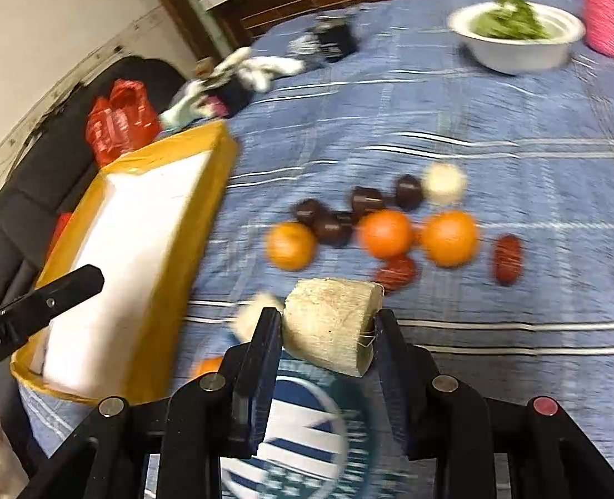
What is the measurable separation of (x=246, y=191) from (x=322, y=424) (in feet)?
0.75

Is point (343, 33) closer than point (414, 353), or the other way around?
point (414, 353)

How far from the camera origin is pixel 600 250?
153 millimetres

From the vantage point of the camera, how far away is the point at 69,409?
24.0 centimetres

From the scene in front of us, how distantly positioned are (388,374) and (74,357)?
0.34 metres

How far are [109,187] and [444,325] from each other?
47.2 centimetres

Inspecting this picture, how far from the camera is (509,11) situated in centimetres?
25.1

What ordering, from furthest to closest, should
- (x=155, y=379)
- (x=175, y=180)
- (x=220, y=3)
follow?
1. (x=220, y=3)
2. (x=175, y=180)
3. (x=155, y=379)

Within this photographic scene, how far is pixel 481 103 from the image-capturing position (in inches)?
10.52

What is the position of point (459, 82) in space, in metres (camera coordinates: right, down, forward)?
(0.158, -0.173, 0.300)

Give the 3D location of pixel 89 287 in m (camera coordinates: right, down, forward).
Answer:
(-0.131, 0.024, 0.174)

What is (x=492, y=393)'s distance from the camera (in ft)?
0.47

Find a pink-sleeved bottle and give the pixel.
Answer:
[606, 1]

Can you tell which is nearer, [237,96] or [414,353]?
[414,353]

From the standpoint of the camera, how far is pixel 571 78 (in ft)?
0.77

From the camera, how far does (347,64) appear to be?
16.06 inches

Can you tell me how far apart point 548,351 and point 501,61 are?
0.28 m

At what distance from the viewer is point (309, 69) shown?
42.8cm
